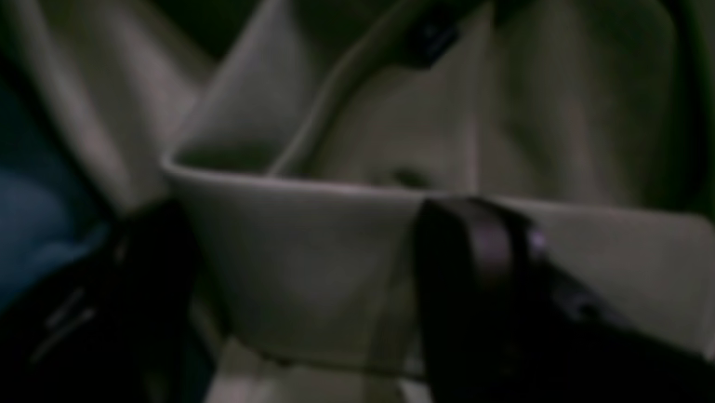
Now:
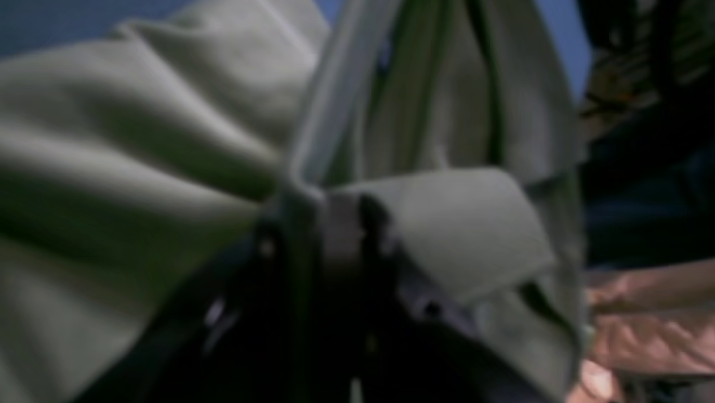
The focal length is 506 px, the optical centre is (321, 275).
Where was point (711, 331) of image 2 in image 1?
out of view
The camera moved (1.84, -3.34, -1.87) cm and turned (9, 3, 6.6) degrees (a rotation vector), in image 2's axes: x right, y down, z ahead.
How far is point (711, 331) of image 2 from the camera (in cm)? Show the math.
Match in image 1: out of view, so can't triangulate
Estimated depth ≈ 144.5 cm
